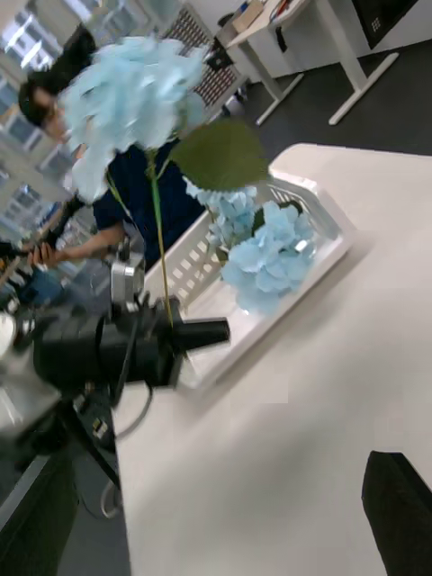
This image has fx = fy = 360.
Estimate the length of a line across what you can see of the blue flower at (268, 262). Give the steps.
Physical size ≈ 16.9 cm
Opposite edges: (238, 304), (304, 215)
Apparent size = sqrt((304 - 238)^2 + (304 - 215)^2) = 111 px
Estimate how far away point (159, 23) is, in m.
3.59
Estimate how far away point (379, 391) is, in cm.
38.9
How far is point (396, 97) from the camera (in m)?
2.02
